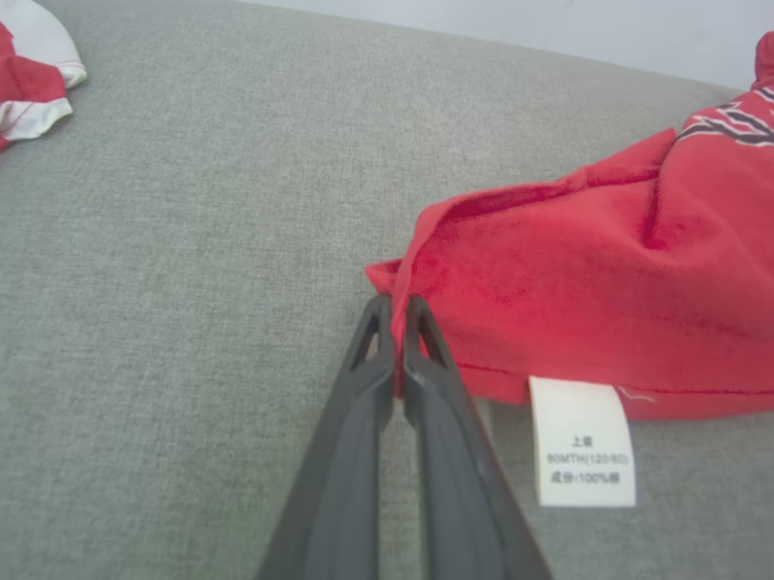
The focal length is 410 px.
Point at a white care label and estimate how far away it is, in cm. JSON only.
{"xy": [584, 461], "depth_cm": 10.7}
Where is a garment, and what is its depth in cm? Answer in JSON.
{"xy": [693, 275], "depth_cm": 12.6}
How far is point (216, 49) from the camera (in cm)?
23.5
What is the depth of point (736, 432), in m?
0.141
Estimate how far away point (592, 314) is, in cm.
13.0
